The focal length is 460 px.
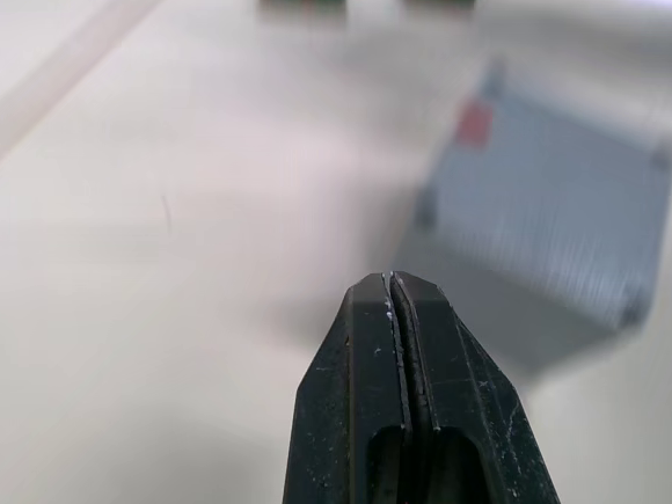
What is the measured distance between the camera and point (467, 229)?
0.419ft

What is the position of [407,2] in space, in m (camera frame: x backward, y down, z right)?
(-0.276, -0.153, 0.044)

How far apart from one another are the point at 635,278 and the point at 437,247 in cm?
5.7

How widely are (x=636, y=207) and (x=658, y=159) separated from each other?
0.03 meters

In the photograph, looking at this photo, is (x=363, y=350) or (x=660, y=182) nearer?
(x=363, y=350)

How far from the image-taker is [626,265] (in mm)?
128

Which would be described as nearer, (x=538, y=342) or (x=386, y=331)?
(x=386, y=331)

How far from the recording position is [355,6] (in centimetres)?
27.4

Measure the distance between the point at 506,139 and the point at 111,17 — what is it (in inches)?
8.92

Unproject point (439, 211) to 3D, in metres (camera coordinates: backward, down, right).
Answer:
(-0.130, -0.012, 0.030)

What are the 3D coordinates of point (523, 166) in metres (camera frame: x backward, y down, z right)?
(-0.143, -0.027, 0.059)

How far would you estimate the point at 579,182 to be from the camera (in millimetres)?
142

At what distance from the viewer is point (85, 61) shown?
9.05 inches

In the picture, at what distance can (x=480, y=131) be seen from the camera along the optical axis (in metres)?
0.15

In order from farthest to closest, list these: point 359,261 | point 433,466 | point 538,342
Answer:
point 359,261, point 538,342, point 433,466

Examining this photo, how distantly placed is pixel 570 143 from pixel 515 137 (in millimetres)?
20

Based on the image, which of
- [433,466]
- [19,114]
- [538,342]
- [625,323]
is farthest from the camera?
[19,114]

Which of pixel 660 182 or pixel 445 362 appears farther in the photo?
pixel 660 182

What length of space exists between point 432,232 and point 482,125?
49 millimetres

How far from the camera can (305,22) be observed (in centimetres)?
26.0

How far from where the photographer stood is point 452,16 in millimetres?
279

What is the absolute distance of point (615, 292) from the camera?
0.403 ft
